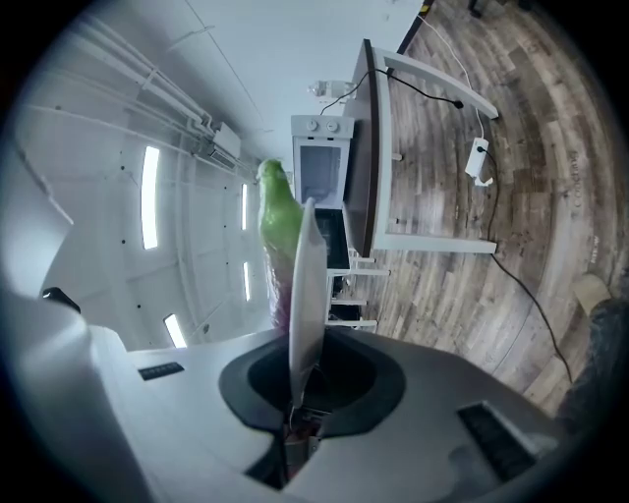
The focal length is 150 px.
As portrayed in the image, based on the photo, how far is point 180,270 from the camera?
2266 millimetres

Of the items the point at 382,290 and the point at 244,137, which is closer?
the point at 382,290

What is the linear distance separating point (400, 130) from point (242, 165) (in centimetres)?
381.8

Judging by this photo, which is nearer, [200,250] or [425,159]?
[425,159]

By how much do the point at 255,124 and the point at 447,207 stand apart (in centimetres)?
366.3

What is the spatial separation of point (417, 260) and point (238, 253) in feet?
14.95

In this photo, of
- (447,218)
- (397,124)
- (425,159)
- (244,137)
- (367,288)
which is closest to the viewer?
(447,218)

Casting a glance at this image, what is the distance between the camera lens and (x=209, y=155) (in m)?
2.22

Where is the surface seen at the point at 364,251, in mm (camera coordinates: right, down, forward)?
(145, 6, 435)

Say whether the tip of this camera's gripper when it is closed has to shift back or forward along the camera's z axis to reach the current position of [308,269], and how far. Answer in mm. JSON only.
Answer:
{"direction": "back", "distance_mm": 24}

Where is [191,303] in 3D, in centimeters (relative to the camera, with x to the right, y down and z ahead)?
(-260.3, 113.1, 247.2)

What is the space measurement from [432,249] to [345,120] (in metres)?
0.56

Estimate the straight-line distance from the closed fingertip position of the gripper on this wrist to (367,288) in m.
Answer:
2.50

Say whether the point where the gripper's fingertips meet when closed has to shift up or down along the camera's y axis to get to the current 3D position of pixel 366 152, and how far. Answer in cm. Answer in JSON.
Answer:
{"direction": "up", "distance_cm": 34.5}

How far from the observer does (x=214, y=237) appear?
10.712 ft

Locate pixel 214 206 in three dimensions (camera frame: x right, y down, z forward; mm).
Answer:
(-2460, -1031, 3148)

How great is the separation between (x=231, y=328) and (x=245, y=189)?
4.07m

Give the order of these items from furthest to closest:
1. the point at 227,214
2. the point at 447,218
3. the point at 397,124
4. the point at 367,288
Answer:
the point at 227,214 → the point at 367,288 → the point at 397,124 → the point at 447,218

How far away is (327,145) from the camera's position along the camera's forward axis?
1.771 ft

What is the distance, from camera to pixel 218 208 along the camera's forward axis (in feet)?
10.85

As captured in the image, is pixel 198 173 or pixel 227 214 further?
pixel 227 214

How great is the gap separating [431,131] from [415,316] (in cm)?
157.8

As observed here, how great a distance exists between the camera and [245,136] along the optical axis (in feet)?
9.64

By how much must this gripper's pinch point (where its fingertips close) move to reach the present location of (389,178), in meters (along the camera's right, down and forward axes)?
(0.225, -0.263, 0.283)

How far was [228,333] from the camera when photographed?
12.060 ft

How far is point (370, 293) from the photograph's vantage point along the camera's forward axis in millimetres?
2239

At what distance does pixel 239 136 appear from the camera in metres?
2.90
